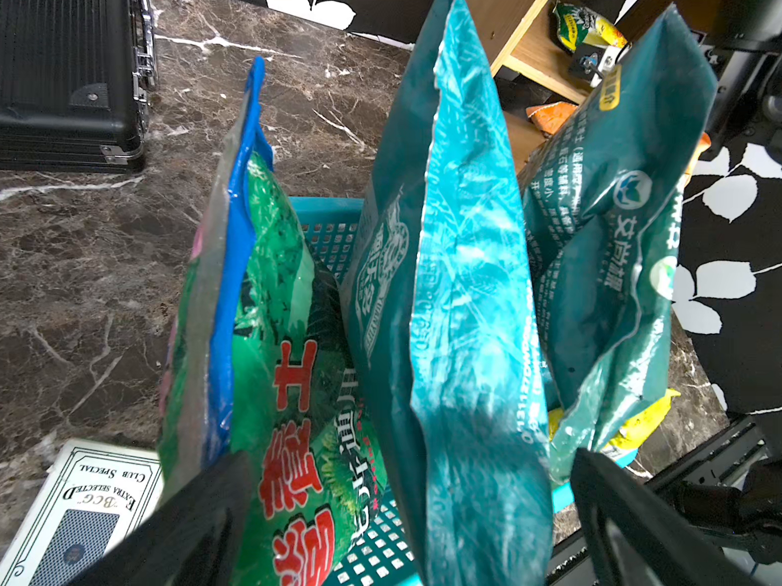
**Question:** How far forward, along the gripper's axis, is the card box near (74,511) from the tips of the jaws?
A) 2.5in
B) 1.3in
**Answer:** A)

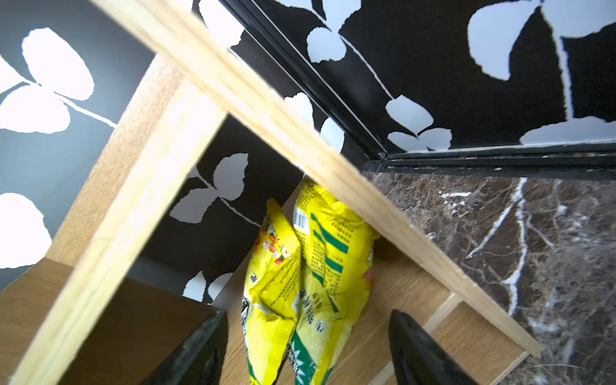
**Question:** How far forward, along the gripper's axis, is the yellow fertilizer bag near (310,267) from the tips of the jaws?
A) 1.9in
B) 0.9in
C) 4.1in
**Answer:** A)

